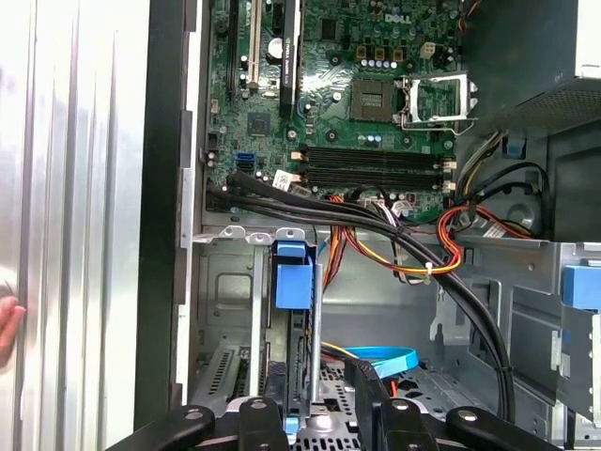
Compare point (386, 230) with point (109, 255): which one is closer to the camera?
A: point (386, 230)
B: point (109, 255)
A: point (386, 230)
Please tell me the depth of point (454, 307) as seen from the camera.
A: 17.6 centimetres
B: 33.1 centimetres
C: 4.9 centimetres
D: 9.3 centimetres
B: 33.1 centimetres
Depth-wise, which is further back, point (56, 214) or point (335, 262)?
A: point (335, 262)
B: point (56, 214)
B: point (56, 214)
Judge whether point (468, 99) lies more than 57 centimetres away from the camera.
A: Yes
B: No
B: No
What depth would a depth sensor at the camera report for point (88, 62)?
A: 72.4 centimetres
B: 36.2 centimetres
B: 36.2 centimetres
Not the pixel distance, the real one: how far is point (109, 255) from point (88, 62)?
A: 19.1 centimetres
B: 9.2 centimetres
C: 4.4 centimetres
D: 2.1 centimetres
A: 19.1 centimetres
